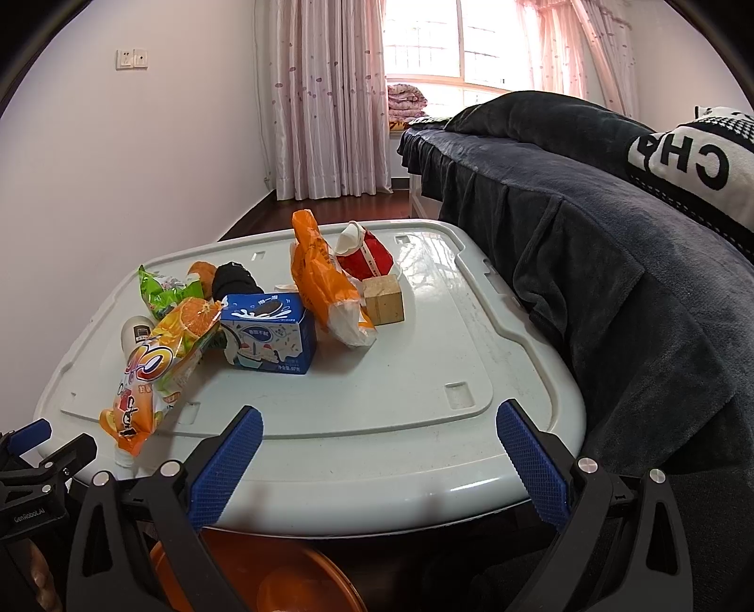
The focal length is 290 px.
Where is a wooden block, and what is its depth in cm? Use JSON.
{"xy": [384, 299], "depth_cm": 27.7}
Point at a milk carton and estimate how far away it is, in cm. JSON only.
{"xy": [270, 333], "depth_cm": 22.0}
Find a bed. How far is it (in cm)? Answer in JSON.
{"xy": [613, 259], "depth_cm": 16.9}
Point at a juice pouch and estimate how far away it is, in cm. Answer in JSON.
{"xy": [155, 366], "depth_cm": 16.3}
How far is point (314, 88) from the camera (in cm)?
137.7
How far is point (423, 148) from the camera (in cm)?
76.5
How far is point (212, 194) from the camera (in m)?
1.116
